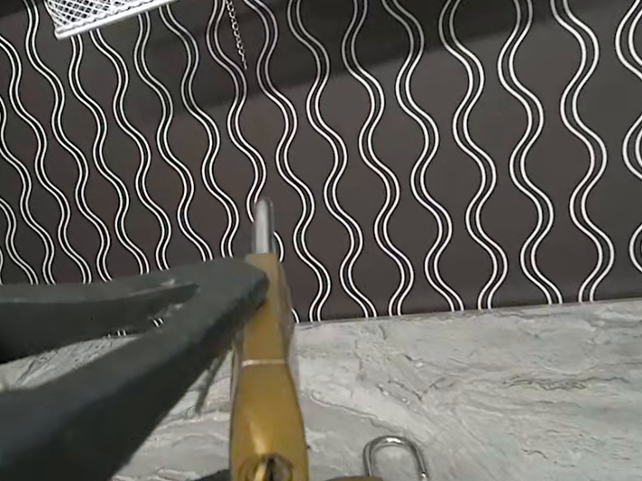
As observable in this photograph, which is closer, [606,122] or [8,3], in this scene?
[606,122]

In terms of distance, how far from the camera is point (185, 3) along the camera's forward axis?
1.847 feet

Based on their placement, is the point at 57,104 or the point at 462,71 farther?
the point at 57,104

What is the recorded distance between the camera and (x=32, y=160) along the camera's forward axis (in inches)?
25.76

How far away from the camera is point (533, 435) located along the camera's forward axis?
1.364 ft

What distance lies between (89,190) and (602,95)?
0.503 m

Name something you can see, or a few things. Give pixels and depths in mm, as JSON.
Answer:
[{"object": "padlock", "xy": [267, 409], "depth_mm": 140}]

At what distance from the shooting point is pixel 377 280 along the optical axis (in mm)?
619

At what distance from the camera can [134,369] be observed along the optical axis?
0.319 feet

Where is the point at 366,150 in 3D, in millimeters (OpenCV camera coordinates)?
(36, -79, 577)

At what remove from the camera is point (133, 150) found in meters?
0.626

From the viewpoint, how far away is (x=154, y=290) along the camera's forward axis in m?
0.126

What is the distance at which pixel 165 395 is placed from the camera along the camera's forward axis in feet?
0.336

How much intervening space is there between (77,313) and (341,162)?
47.8cm

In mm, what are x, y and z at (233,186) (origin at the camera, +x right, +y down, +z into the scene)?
(-96, -52, 618)

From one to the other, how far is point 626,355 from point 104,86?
515 millimetres

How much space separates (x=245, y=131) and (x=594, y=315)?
1.104 feet
